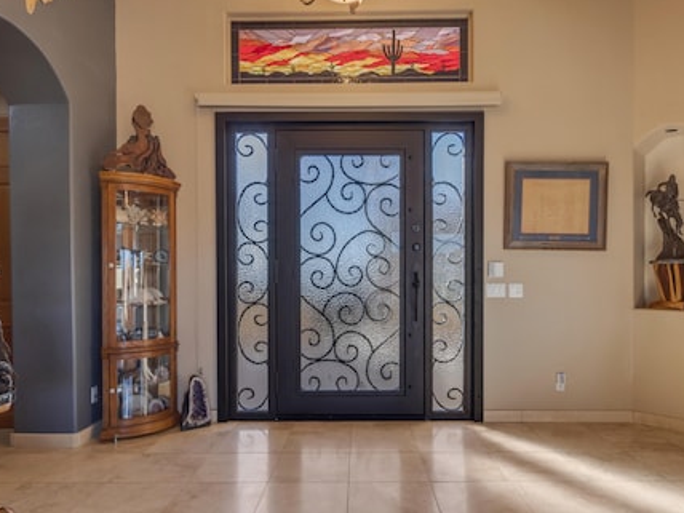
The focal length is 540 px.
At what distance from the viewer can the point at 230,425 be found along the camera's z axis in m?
4.31

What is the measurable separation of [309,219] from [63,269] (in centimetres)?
186

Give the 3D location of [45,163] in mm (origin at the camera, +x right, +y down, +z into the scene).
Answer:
(-2071, -644, 3855)

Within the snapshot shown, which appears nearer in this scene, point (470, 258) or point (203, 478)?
point (203, 478)

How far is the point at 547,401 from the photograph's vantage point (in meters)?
4.32

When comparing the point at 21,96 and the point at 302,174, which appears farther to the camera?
the point at 302,174

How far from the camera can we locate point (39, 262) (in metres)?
3.84

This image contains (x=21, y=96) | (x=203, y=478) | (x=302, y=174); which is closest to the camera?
(x=203, y=478)

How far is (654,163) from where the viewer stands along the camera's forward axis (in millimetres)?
4451

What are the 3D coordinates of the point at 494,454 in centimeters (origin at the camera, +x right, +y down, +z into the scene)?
(104, 135, 355)

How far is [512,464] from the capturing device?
11.1 ft

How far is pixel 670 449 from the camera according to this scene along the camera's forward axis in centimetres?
361

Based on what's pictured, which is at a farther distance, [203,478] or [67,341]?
[67,341]

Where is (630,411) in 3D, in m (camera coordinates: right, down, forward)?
(2.37, 1.27, 4.27)

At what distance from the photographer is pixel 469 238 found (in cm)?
444

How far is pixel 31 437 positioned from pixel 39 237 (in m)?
1.42

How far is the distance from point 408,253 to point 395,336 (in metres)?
0.71

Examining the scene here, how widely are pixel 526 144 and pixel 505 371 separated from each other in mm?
1872

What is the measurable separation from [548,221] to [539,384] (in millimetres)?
1344

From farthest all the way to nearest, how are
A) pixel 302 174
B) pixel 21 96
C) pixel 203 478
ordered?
pixel 302 174 > pixel 21 96 > pixel 203 478

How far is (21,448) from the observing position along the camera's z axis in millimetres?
3849

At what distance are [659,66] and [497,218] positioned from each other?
1.71 m

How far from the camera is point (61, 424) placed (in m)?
3.84
